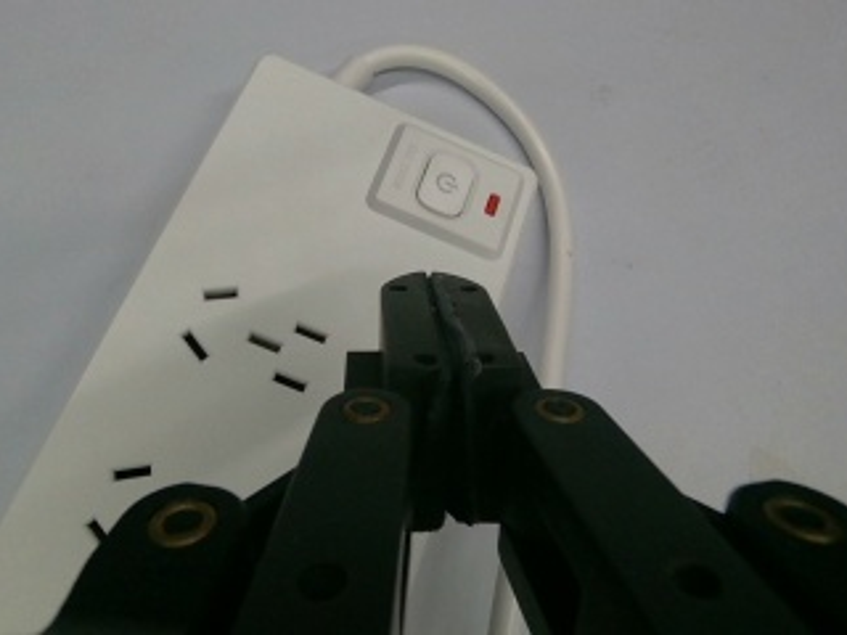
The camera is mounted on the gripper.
Reading this photo right to left, which comes first, the strip or the power button at (443, 183)? -> The power button
If this image loads line by line from the top down, which of the strip or the power button at (443, 183) appears on screen first? -> The power button
After flipping this image so top swaps with bottom, is the strip on the right or left? -> Left
